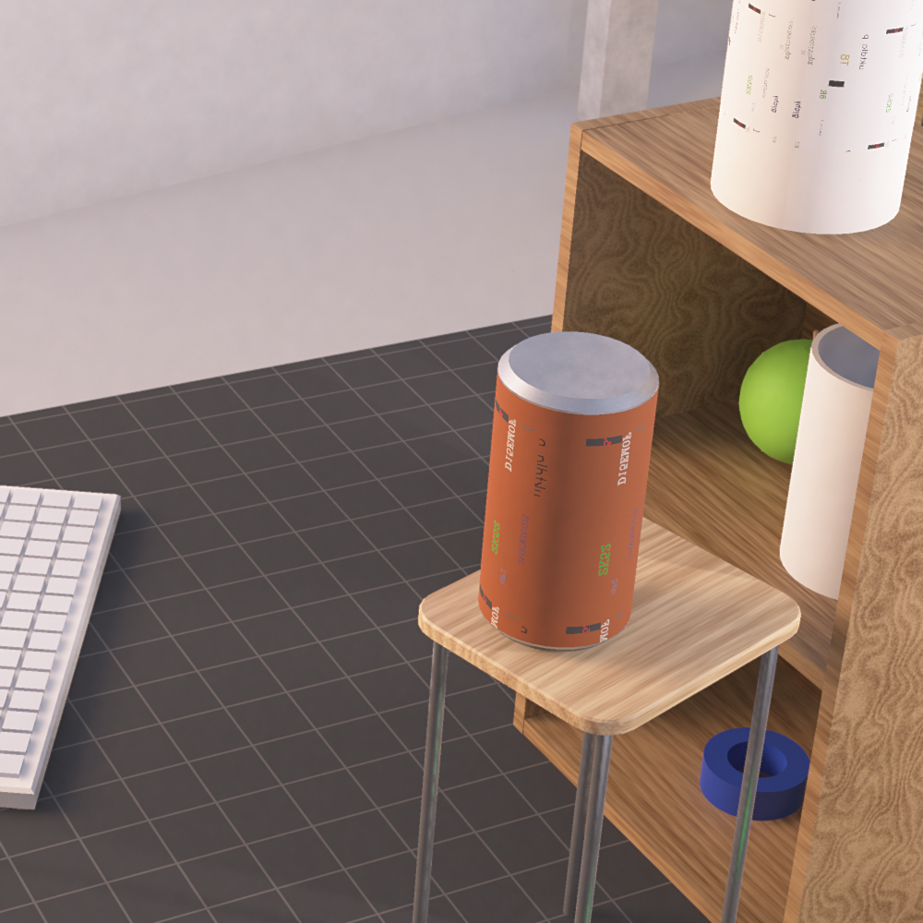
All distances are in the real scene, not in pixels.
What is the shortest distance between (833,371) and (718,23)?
12.611ft

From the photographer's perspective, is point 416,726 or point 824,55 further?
point 416,726

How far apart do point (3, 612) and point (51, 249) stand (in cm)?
264.9

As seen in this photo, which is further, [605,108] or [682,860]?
[605,108]

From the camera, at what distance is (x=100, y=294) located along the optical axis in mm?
3928

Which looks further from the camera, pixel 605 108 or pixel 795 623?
pixel 605 108

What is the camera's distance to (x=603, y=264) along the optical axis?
1289 mm

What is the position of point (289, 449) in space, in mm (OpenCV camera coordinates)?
(-112, -8, 1674)

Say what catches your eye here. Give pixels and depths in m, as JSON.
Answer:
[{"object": "can", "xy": [566, 489], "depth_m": 1.038}]

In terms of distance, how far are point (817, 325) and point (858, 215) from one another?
0.734ft

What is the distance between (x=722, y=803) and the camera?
135.6cm

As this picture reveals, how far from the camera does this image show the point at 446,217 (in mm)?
4258

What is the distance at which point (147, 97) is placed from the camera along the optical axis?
4.183m

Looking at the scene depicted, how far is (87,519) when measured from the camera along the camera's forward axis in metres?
1.552

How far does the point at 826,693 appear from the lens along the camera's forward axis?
45.93 inches

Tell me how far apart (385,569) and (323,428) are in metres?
0.175

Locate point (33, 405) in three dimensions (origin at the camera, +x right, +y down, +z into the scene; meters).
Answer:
(-0.603, -0.079, 3.619)

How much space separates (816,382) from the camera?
1.187 m
